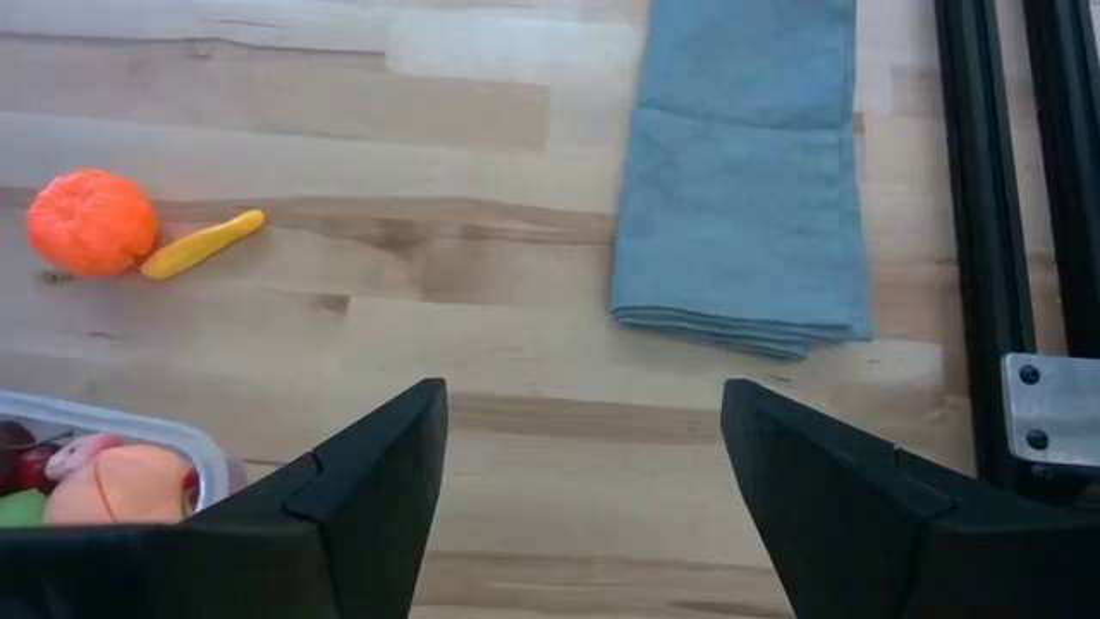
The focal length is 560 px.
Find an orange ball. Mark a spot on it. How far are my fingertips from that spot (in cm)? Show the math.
Where the fingertips would meet: at (603, 403), depth: about 10.9 cm
Orange ball: at (90, 215), depth: about 26.1 cm
Ahead = object depth - fingertip depth = 26.1 - 10.9 = 15.2 cm
Right of the fingertips: about -22.7 cm
Down from the fingertips: about -6.2 cm
Straight-line distance = sqrt(ahead^2 + right^2 + down^2) = sqrt(15.2^2 + (-22.7)^2 + (-6.2)^2) = 28.0 cm
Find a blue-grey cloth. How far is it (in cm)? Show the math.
Position in the image: (739, 243)
Edges: (624, 179), (855, 179)
Size in the image = 855 - 624 = 231 px
Physical size: about 12.3 cm
Distance from the camera = focal length * physical size / size in the image = 560 * 12.3 / 231 = 29.8 cm
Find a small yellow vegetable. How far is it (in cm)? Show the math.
Position in the image: (184, 251)
Edges: (143, 274), (263, 214)
Size in the image = sqrt((263 - 143)^2 + (274 - 214)^2) = 134 px
Physical size: about 6.7 cm
Distance from the camera = focal length * physical size / size in the image = 560 * 6.7 / 134 = 28.0 cm
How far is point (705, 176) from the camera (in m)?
0.303
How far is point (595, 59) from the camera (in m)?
0.325
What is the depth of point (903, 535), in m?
0.063
